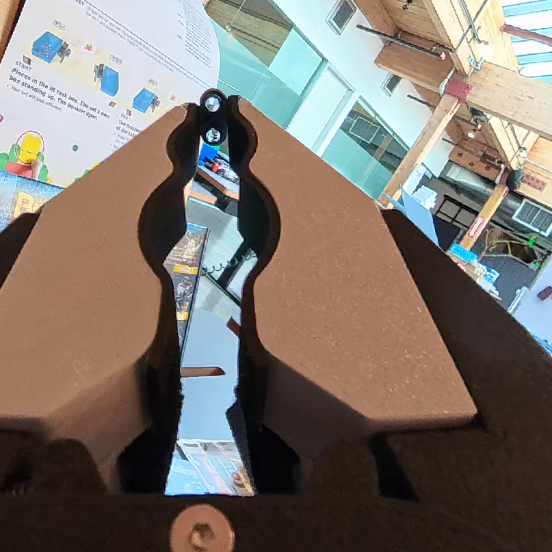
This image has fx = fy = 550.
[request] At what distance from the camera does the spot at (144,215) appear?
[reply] Approx. 9.3 centimeters
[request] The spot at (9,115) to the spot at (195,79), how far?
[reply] Approx. 24.7 centimeters
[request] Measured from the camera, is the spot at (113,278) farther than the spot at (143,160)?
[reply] Nope
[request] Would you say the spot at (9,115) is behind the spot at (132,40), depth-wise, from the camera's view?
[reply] Nope
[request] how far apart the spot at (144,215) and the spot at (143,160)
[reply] Approx. 1.7 centimeters
